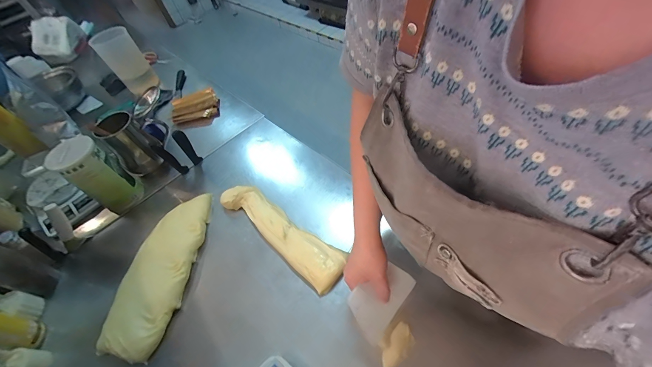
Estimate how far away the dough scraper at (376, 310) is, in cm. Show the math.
Opposite edges: (405, 271), (364, 337)
Actual size ≈ 13.0 cm
Size in the image = √((405 - 364)² + (337 - 271)²) = 78 px
Focal length ≈ 290 px
Distance = focal length · actual size / size in the image = 290 · 13.0 / 78 = 48.3 cm
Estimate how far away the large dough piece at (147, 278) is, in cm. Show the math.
Opposite edges: (202, 194), (120, 358)
Actual size ≈ 40.8 cm
Size in the image = √((202 - 120)² + (358 - 194)²) = 183 px
Distance = focal length · actual size / size in the image = 290 · 40.8 / 183 = 64.7 cm
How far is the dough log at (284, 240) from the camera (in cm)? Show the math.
Opposite edges: (237, 185), (339, 280)
Actual size ≈ 32.1 cm
Size in the image = √((339 - 237)² + (280 - 185)²) = 139 px
Distance = focal length · actual size / size in the image = 290 · 32.1 / 139 = 67.0 cm
